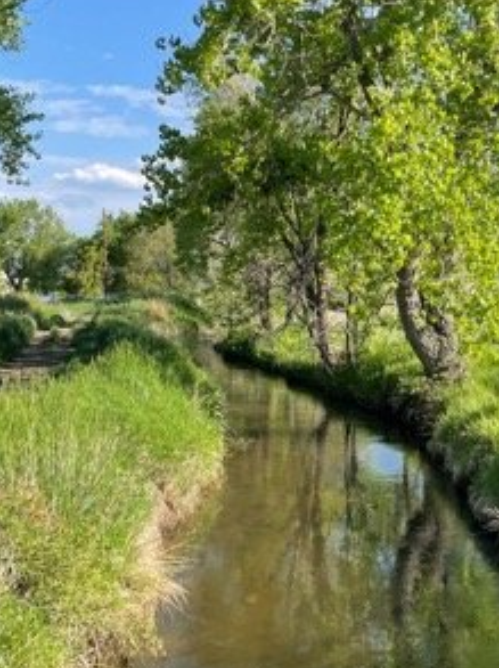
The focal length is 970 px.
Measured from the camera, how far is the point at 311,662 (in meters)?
8.80

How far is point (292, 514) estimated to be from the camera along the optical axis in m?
14.5

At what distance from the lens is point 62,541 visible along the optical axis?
7.70m

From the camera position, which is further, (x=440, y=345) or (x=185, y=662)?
(x=440, y=345)

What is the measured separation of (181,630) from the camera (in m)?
9.61

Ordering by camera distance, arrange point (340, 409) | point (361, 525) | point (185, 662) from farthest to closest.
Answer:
1. point (340, 409)
2. point (361, 525)
3. point (185, 662)

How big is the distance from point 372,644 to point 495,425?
627cm

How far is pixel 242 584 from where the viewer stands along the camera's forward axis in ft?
36.4

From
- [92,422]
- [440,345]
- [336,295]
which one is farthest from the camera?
[336,295]

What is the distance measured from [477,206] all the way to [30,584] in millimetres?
13321

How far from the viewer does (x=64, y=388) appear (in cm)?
1266

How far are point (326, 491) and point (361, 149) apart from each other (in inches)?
244

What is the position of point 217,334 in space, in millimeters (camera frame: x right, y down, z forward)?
(-1770, 23, 55363)

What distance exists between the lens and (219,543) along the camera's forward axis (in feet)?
41.9

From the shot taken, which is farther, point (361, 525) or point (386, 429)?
point (386, 429)

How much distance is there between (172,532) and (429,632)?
420 centimetres

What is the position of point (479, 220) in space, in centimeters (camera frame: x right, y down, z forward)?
(438, -216, 1842)

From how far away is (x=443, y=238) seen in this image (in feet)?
62.8

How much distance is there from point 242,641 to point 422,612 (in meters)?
2.08

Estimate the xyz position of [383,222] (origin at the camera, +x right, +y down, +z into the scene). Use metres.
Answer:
(2.35, -1.94, 16.96)

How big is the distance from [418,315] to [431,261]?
187 cm

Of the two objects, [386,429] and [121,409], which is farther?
[386,429]

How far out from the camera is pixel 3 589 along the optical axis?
6801mm
